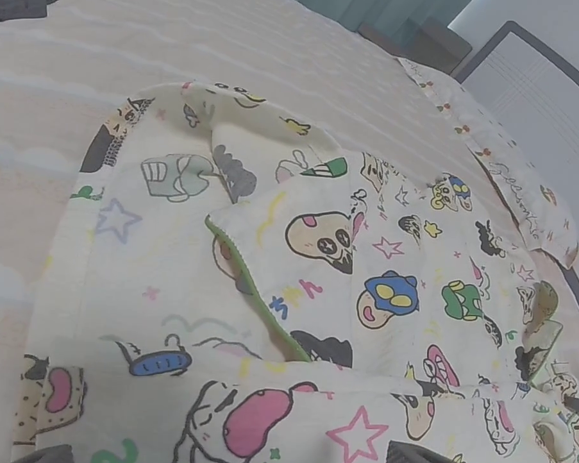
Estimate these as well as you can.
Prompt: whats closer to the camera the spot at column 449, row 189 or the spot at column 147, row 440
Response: The spot at column 147, row 440

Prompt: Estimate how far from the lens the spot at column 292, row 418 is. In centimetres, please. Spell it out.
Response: Twelve centimetres

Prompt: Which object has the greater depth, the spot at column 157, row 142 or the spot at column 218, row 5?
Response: The spot at column 218, row 5

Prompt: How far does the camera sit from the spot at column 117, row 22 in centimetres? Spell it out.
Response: Twenty-nine centimetres

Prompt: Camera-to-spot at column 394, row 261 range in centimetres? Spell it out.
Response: Twenty-five centimetres

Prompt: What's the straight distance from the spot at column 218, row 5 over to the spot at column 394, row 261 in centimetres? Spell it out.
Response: Fifty-one centimetres

